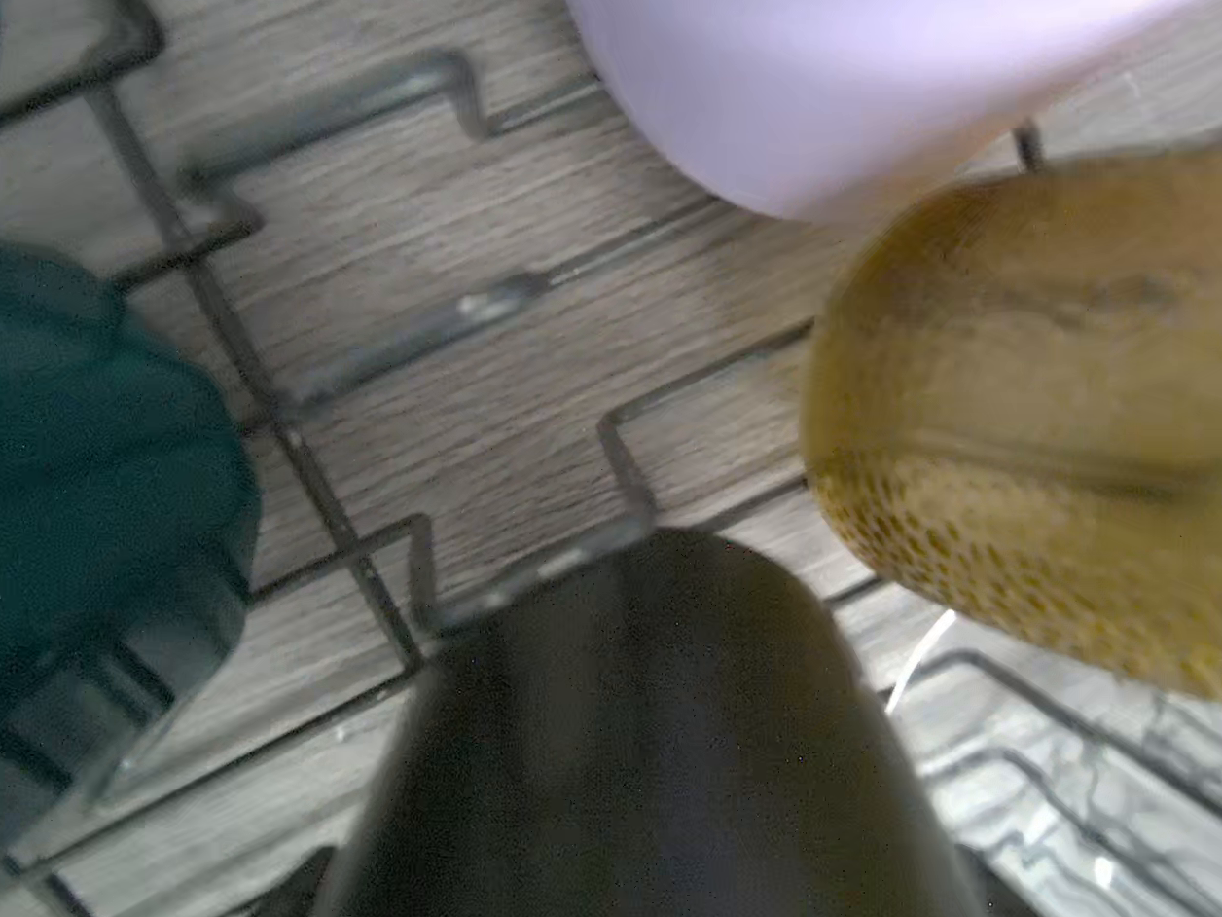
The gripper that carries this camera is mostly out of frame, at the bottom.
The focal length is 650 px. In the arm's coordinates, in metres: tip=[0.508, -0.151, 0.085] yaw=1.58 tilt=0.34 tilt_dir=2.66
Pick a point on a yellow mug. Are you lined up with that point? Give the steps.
Yellow mug: pixel (1172, 400)
Going straight down, the gripper lands at: (591, 711)
Offset right in the picture ≈ 0.050 m
Offset up in the picture ≈ 0.066 m
Picture right, in the arm's axes = (cos(yaw), sin(yaw)) = (cos(1.58), sin(1.58)) = (-0.009, 1.000)
Picture up, in the arm's axes = (-sin(yaw), cos(yaw)) = (-1.000, -0.009)
Move = offset right × picture right + offset up × picture up = 0.050 × (-0.009, 1.000) + 0.066 × (-1.000, -0.009) = (-0.066, 0.049) m
Goal = tip + move = (0.508, -0.151) + (-0.066, 0.049) = (0.442, -0.102) m
Distance to move = √((-0.066)² + 0.049²) = 0.082 m
Lined up (within 0.02 m)? 0.082 ≥ 0.02, so no
